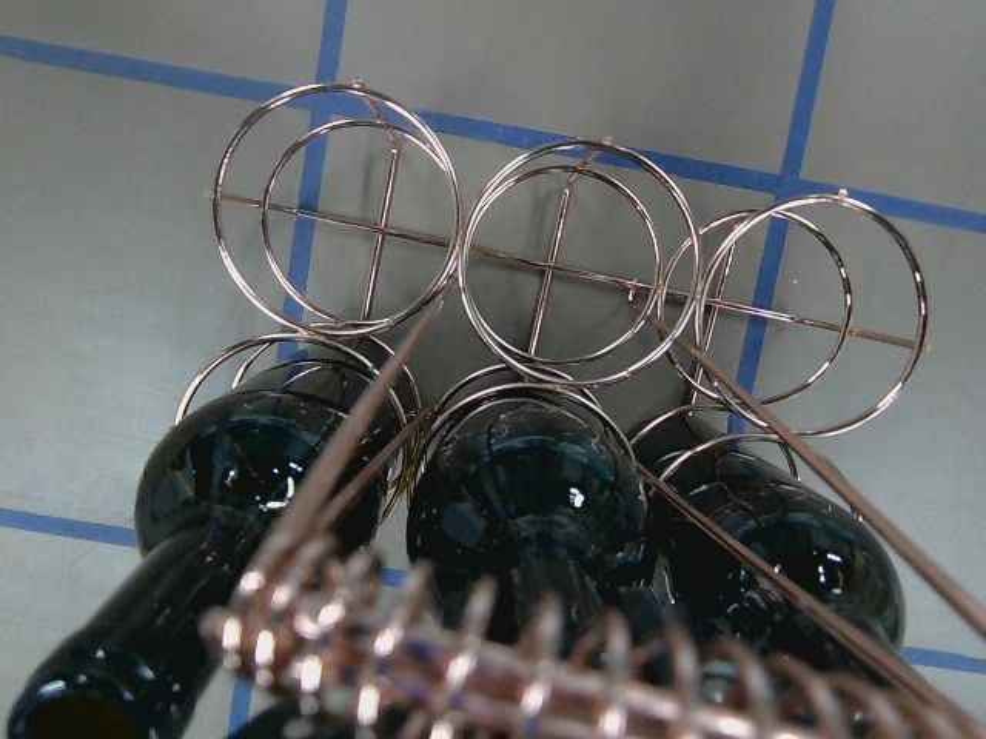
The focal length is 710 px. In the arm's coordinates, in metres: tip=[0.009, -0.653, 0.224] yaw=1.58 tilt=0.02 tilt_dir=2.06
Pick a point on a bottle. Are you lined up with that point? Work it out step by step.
Bottle: at (809, 538)
Going straight down, the gripper lands at: (550, 632)
Error right in the picture ≈ 0.080 m
Error up in the picture ≈ 0.005 m
Picture right, in the arm's axes = (cos(yaw), sin(yaw)) = (cos(1.58), sin(1.58)) = (-0.009, 1.000)
Picture up, in the arm's axes = (-sin(yaw), cos(yaw)) = (-1.000, -0.009)
Move = error right · picture right + error up · picture up = 0.080 · (-0.009, 1.000) + 0.005 · (-1.000, -0.009) = (-0.006, 0.080) m
New position = tip + move = (0.009, -0.653) + (-0.006, 0.080) = (0.003, -0.573) m
Length of the move = √((-0.006)² + 0.080²) = 0.080 m
Lined up (within 0.02 m)? 0.080 ≥ 0.02, so no
